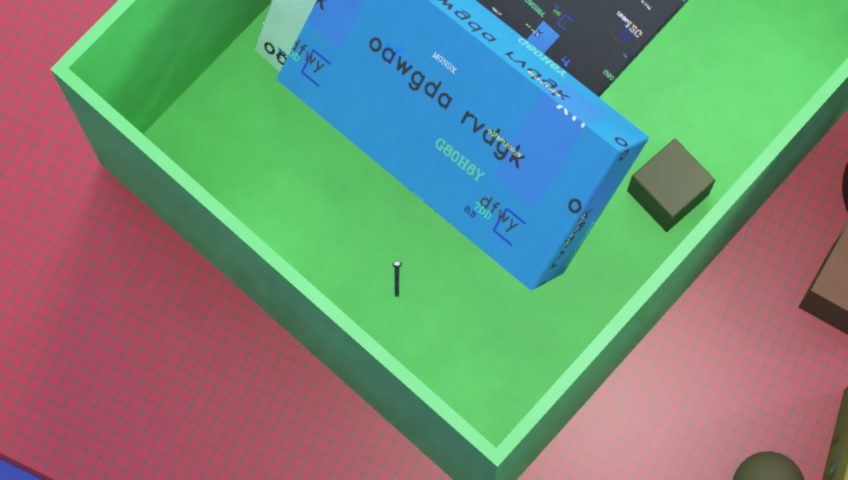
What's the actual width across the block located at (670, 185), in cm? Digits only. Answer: 4.2
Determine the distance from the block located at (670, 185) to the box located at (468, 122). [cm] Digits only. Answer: 17.5
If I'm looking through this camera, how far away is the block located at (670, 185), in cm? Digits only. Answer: 120.3
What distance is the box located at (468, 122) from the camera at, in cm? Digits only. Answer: 107.5
